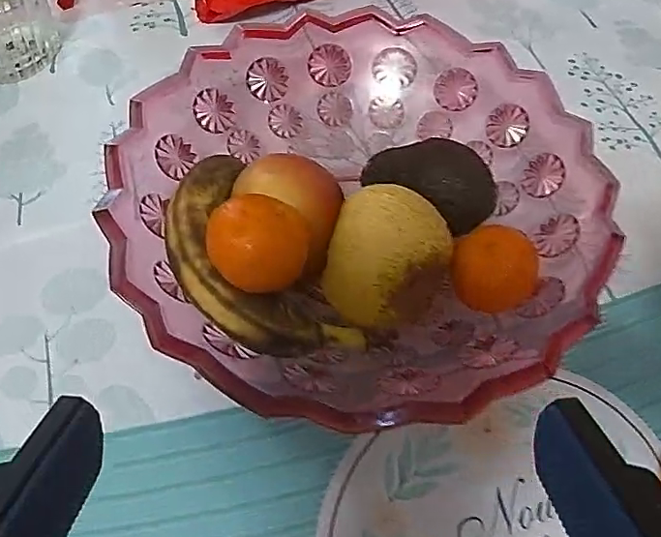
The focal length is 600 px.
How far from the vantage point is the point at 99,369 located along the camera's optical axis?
31.0cm

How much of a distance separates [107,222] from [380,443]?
0.580 feet

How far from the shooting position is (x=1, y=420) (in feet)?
0.95

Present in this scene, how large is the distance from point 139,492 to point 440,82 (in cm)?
30.6

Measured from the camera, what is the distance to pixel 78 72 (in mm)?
438

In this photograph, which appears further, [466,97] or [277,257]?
[466,97]

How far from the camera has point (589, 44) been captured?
0.47 metres

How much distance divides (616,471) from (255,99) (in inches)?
12.98

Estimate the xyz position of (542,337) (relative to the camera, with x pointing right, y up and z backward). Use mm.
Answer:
(97, -32, -259)

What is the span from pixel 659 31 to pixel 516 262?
39.7 cm

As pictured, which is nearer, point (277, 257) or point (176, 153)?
point (277, 257)

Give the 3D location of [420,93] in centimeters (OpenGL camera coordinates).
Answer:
(6.0, 11.5, -37.9)

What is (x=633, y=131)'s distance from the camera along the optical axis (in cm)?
41.8

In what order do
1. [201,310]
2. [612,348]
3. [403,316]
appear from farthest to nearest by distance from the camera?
[612,348] → [403,316] → [201,310]

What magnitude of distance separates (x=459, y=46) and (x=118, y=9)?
31.8cm

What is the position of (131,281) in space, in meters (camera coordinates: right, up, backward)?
(-0.091, -0.006, -0.262)

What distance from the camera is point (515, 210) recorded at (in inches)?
13.34

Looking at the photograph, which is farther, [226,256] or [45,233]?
[45,233]

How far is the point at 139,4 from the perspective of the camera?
1.600 feet

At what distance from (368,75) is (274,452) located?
245 mm

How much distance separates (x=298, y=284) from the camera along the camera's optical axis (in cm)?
29.4

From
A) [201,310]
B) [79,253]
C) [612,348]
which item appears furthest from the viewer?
[79,253]

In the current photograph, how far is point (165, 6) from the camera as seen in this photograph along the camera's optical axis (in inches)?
19.07
